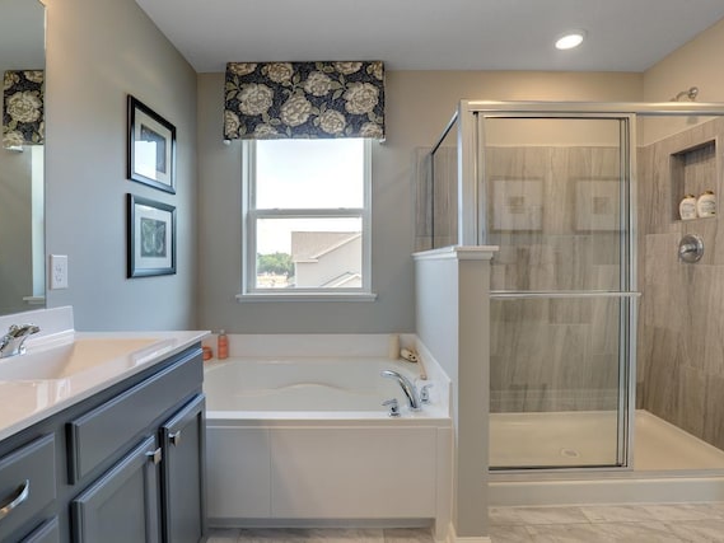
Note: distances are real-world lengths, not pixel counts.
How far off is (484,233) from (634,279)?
808 mm

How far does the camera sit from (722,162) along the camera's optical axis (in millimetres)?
2155

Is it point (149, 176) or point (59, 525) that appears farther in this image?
point (149, 176)

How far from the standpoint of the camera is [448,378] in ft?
5.60

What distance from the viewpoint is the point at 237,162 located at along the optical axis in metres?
2.63

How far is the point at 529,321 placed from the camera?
7.58ft

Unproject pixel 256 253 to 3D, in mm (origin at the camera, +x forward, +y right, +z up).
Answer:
(2709, -739, 125)

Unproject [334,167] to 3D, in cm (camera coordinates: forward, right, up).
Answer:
(270, -20, 73)

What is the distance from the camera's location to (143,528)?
41.3 inches

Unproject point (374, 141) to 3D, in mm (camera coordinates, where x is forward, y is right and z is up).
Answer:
(2612, 85, 872)

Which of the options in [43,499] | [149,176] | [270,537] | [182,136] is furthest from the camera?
[182,136]

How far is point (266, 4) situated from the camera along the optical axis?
1.95 m

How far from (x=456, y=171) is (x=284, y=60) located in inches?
53.1

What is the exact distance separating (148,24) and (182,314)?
63.1 inches

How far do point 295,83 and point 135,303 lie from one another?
1.65m

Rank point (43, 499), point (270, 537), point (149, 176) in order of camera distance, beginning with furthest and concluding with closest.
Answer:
point (149, 176), point (270, 537), point (43, 499)

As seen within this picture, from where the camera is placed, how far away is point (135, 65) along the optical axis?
1.90 m

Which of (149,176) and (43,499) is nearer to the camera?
(43,499)

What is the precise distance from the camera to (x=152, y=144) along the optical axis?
79.9 inches

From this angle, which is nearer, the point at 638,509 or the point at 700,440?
the point at 638,509

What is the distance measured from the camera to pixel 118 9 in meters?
1.78

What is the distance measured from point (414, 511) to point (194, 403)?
1034mm

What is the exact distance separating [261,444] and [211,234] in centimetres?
150
